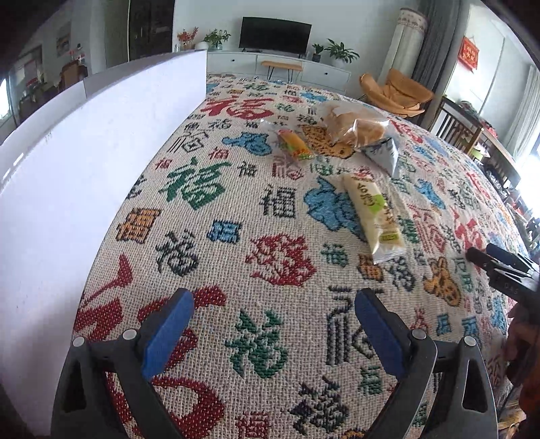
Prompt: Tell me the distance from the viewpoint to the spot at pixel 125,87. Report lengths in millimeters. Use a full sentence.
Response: The z-distance from the camera to the spot at pixel 125,87 is 105 millimeters.

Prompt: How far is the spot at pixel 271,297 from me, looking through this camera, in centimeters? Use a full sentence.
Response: The spot at pixel 271,297 has a depth from the camera of 12.8 centimeters.

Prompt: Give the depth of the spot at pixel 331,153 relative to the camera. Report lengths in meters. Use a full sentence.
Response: The range from the camera to the spot at pixel 331,153 is 0.242 meters.

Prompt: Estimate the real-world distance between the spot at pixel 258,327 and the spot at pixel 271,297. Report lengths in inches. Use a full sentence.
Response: The direct distance between the spot at pixel 258,327 and the spot at pixel 271,297 works out to 0.9 inches.

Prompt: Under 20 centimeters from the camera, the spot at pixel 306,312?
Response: yes

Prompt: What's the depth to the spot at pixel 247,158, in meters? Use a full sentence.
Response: From the viewpoint of this photo, the spot at pixel 247,158 is 0.209 meters away.

